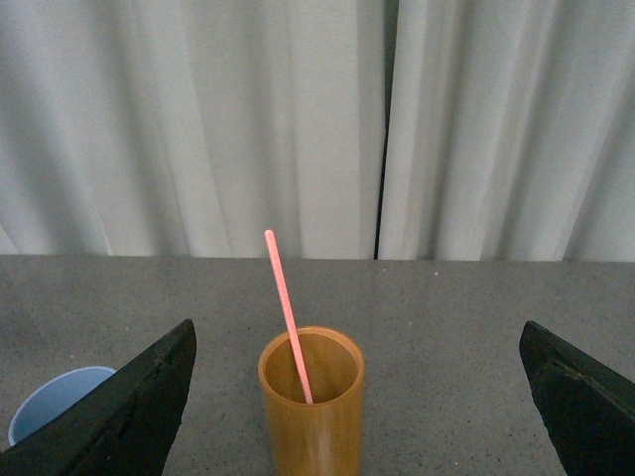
How far do I shift left or right to line up with the blue cup at [69, 387]? (in metres) 0.213 m left
My hand camera: how far up or down to the blue cup at [69, 387] from my aim? (in metres) 0.195 m down
How far must the jaws travel forward to reach the level of the blue cup at [69, 387]? (in metres) approx. 0.143 m
